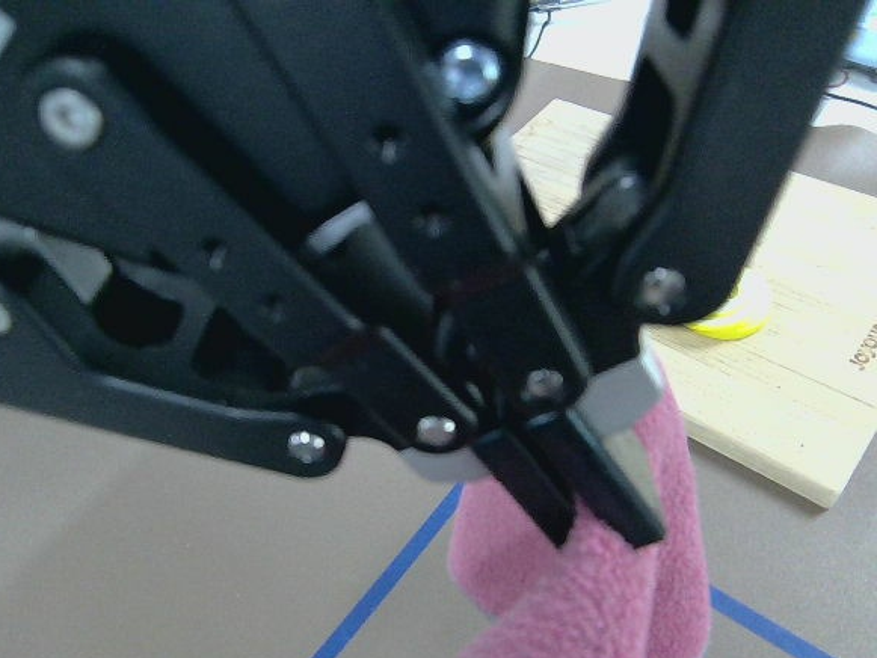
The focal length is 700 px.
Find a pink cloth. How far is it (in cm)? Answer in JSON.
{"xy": [600, 627], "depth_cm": 10.5}
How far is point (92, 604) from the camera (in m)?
0.400
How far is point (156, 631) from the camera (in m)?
0.384
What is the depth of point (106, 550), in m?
0.421
